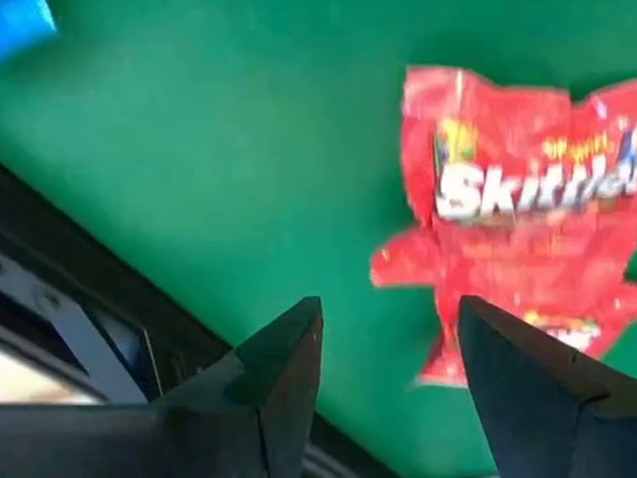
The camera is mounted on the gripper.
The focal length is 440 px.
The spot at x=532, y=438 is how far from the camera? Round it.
I'd say 0.07 m.
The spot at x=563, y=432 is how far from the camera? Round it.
I'd say 0.06 m.
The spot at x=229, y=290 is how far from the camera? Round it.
I'd say 0.18 m.
